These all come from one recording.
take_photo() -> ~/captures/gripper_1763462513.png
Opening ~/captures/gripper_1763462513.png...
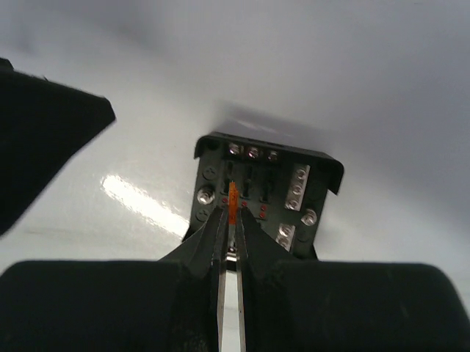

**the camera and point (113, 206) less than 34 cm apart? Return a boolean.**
true

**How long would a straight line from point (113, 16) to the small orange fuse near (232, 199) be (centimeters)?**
~14.9 cm

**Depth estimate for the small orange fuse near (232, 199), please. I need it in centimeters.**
~14.1 cm

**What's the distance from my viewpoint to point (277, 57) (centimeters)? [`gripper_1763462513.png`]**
~18.5 cm

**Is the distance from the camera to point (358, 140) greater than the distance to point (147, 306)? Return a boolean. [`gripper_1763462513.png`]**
true

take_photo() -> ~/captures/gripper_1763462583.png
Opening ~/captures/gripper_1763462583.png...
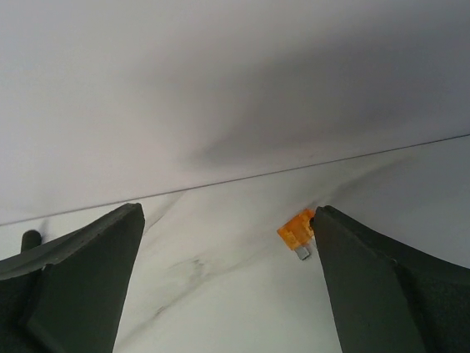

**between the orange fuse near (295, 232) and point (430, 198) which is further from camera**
the orange fuse near (295, 232)

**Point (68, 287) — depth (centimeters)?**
~8.2 cm

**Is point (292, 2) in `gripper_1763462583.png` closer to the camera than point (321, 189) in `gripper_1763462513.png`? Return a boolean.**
true

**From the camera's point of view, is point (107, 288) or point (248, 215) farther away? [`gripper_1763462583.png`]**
point (248, 215)

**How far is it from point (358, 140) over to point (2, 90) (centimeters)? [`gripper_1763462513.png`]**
~18.6 cm

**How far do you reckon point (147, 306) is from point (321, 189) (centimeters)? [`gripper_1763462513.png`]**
~16.0 cm

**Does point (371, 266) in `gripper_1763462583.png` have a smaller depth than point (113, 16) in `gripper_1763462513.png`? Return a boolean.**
true

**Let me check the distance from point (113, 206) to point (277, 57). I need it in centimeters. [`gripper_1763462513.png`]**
~16.2 cm

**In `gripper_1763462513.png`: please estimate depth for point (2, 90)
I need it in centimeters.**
~9.0 cm

